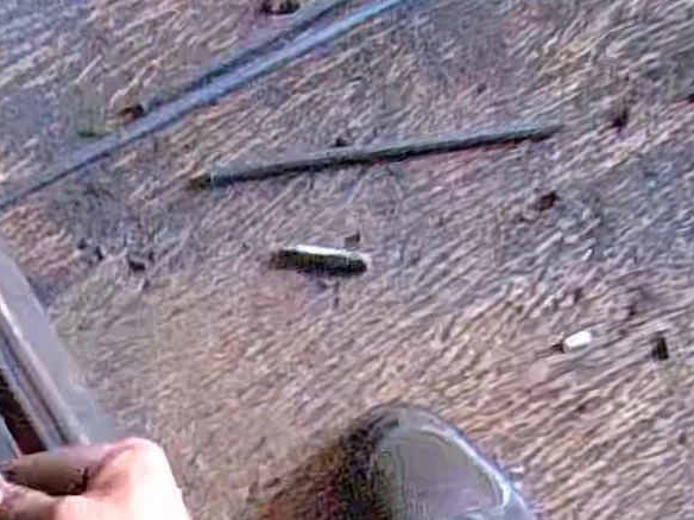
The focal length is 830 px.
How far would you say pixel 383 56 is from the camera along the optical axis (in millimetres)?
674

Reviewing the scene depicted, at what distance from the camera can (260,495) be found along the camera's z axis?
0.575m

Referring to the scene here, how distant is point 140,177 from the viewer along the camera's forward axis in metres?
0.636

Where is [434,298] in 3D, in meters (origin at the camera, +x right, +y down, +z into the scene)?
(0.065, 0.029, 0.619)

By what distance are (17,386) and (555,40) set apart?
48.4cm

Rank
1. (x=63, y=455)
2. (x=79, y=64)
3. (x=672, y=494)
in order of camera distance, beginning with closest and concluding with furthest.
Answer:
(x=63, y=455), (x=672, y=494), (x=79, y=64)

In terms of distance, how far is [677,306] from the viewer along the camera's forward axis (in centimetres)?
62.0

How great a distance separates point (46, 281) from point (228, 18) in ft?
0.846

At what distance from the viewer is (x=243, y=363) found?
60.1 cm

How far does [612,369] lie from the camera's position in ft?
1.998

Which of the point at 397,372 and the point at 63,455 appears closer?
the point at 63,455

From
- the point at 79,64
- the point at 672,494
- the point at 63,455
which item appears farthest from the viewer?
the point at 79,64

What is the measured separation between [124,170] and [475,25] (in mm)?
306

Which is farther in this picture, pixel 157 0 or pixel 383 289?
pixel 157 0

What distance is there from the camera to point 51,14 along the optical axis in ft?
2.230

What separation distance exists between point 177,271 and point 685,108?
0.416 meters

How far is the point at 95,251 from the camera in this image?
620 mm

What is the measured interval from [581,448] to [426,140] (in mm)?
256

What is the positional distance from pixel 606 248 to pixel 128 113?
38.4 centimetres

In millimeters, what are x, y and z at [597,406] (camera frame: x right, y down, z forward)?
(178, 104, 598)

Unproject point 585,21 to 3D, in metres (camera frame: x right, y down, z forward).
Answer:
(0.194, -0.194, 0.685)

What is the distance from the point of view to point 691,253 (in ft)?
2.084

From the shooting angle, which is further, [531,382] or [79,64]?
[79,64]
